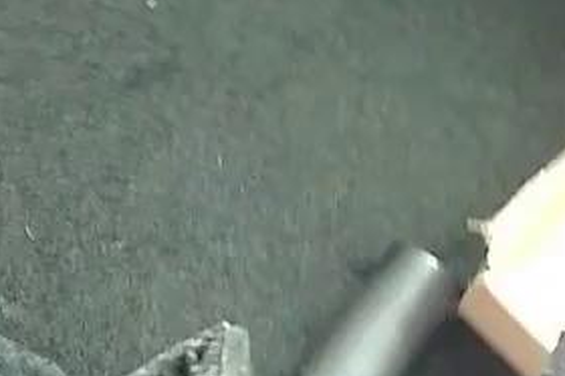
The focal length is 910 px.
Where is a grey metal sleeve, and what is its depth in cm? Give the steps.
Pixel: (410, 296)
Opposite edges: (352, 307), (413, 357)
Apparent span = √((413 − 352)² + (357 − 307)²) = 79 px
Actual span ≈ 1.5 cm
Distance = focal length × actual span / apparent span = 910 × 1.5 / 79 = 17.3 cm
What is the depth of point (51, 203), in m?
0.202
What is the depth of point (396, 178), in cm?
19.9
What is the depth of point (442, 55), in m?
0.206
